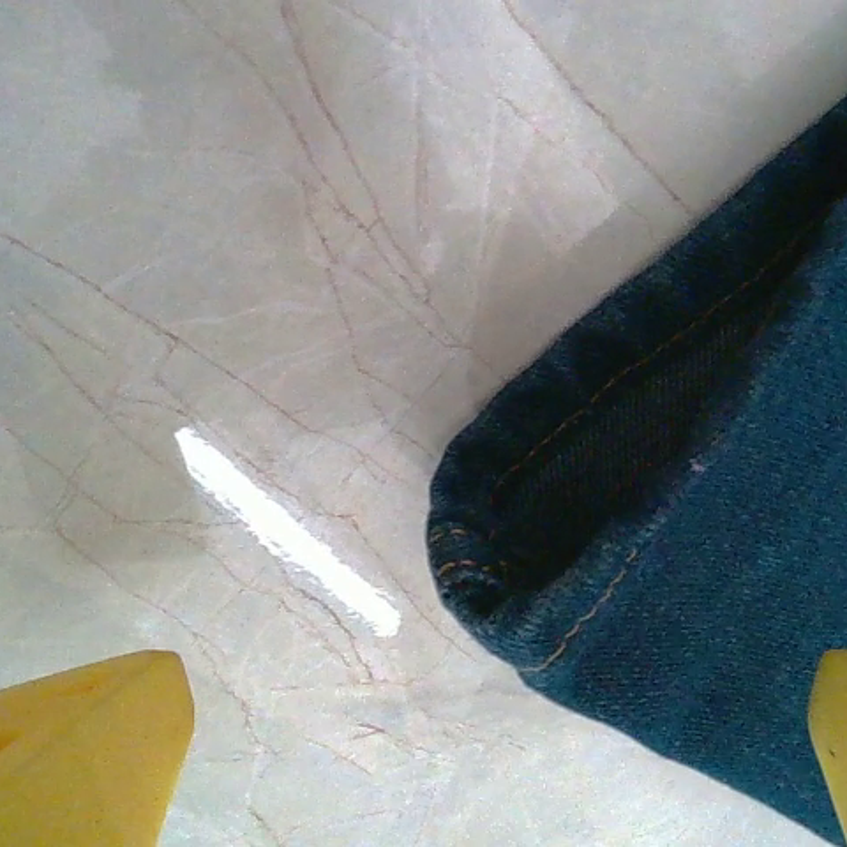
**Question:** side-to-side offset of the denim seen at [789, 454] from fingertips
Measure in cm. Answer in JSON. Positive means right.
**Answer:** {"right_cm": 5.3}

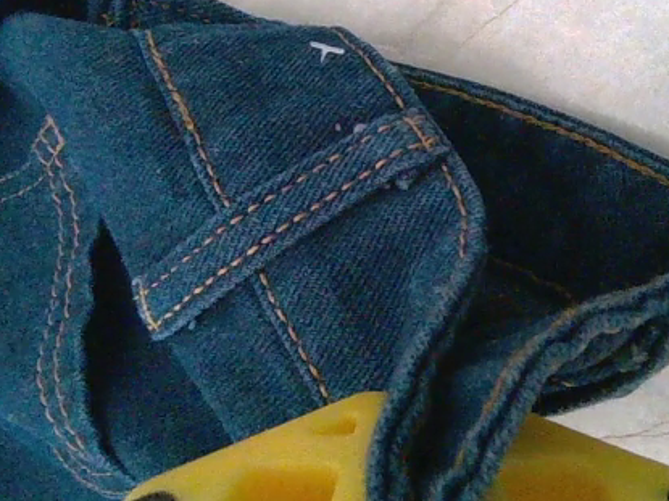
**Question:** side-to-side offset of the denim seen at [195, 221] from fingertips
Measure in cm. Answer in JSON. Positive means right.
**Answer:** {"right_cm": -3.9}

